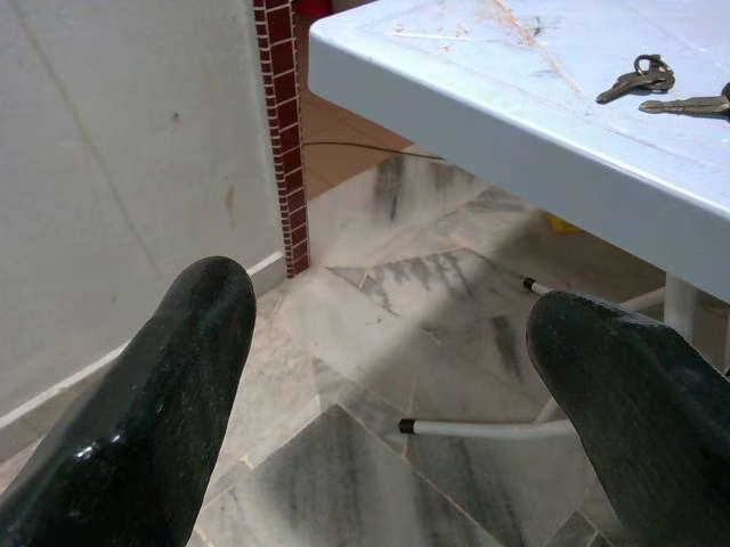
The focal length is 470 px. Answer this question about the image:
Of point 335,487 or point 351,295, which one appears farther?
point 351,295

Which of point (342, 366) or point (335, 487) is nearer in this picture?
point (335, 487)

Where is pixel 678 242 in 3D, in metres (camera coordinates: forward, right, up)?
(0.210, 0.143, 0.013)

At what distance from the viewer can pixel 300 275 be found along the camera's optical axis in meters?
1.080

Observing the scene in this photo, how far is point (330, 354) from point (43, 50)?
665 mm

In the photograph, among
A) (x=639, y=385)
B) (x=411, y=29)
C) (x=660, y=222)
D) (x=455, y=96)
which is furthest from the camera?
(x=411, y=29)

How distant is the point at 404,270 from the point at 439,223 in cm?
20.4

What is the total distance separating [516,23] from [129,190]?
0.600 metres

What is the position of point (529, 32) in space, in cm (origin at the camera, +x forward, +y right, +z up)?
(32.0, 11.4, 16.7)

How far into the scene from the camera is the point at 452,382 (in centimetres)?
91.5

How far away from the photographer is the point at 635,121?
0.793 ft

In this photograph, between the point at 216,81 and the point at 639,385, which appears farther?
the point at 216,81

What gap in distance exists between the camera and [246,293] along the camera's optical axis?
9.7 cm

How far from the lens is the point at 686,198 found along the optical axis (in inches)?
7.92

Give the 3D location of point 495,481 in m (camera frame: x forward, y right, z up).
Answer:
(0.815, 0.230, -0.374)

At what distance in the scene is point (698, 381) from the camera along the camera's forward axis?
0.063 m

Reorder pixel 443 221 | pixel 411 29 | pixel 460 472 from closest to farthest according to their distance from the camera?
1. pixel 411 29
2. pixel 460 472
3. pixel 443 221

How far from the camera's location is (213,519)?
2.482 feet

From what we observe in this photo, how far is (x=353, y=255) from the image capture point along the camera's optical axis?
1.128 meters

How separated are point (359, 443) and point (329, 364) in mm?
169

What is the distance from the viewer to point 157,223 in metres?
0.765

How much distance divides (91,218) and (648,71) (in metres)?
0.705

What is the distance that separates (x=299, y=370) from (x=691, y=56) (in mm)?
786
